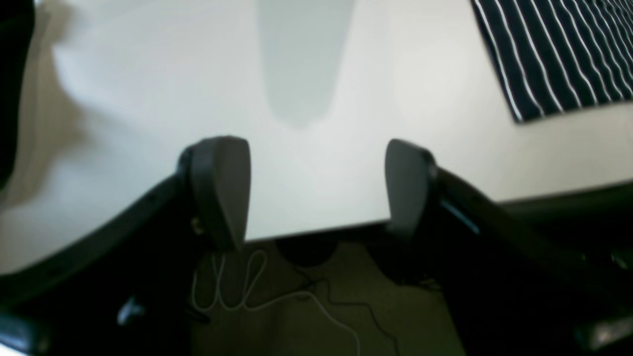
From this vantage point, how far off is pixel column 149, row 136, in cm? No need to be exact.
About 22 cm.
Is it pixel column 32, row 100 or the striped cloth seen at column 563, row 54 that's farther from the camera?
Probably the striped cloth seen at column 563, row 54.
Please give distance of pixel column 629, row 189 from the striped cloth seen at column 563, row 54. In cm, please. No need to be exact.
Looks like 17 cm.
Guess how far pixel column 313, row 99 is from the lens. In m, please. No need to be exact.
Its depth is about 0.25 m.
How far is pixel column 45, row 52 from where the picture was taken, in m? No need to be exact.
Close to 0.23 m.
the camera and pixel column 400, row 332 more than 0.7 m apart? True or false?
true
